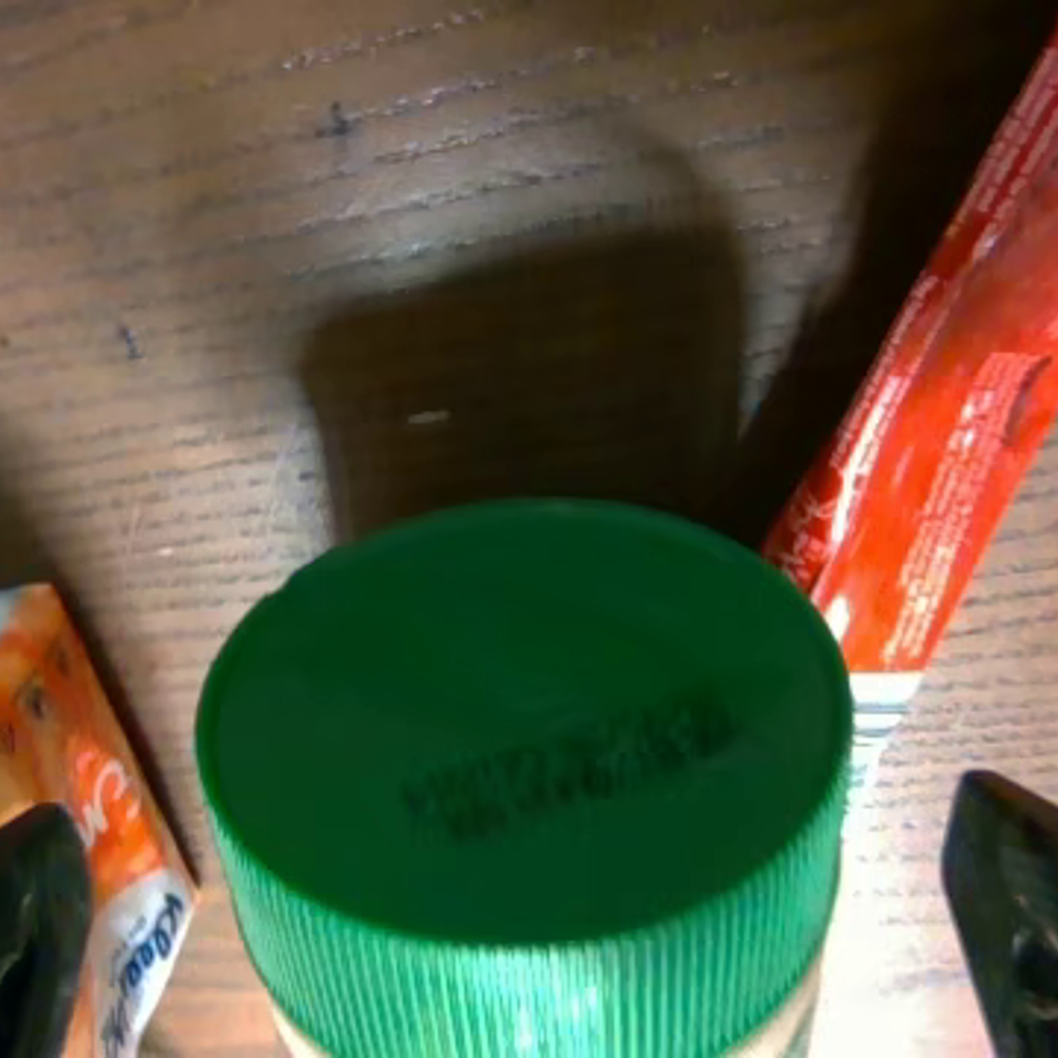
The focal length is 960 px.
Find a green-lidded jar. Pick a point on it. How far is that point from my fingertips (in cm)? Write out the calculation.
Where the fingertips would meet: at (491, 874), depth: about 9.5 cm
Green-lidded jar: at (524, 718), depth: about 9.0 cm
Ahead = object depth - fingertip depth = 9.0 - 9.5 = -0.5 cm
Right of the fingertips: about 0.3 cm
Down from the fingertips: about -1.7 cm
Total distance = sqrt(ahead^2 + right^2 + down^2) = sqrt((-0.5)^2 + 0.3^2 + (-1.7)^2) = 1.8 cm
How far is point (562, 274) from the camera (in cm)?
11.0
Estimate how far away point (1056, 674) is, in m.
0.137
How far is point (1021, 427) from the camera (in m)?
0.103
